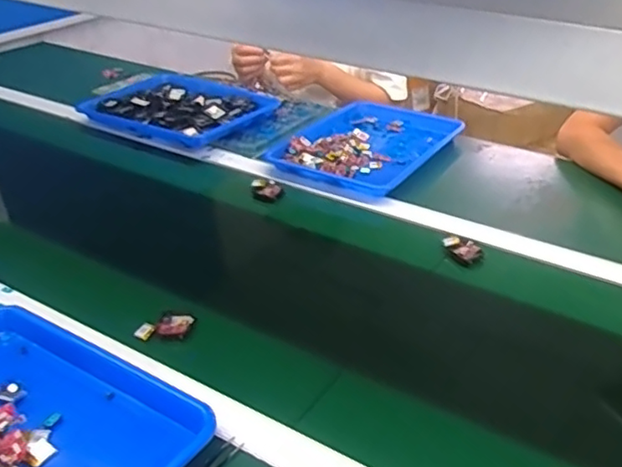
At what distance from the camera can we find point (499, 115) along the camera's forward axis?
2.33 m

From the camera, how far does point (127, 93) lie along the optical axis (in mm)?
1262

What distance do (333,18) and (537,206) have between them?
65.0 centimetres

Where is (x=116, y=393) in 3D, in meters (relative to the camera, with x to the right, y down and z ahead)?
(-0.183, 0.157, 0.619)

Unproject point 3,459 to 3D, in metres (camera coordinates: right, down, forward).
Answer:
(-0.257, 0.194, 0.553)

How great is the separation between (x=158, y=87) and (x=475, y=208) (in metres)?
0.69

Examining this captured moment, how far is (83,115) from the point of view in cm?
119.9

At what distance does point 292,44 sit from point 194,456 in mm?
355

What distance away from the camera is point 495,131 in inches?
94.00

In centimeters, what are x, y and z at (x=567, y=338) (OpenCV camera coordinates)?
(62.1, 25.3, 138.4)

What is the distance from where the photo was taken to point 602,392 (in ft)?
3.62

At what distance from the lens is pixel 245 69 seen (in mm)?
1307

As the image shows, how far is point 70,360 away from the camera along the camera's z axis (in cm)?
67.5

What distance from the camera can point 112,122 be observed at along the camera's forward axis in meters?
1.20

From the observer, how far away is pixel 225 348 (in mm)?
692
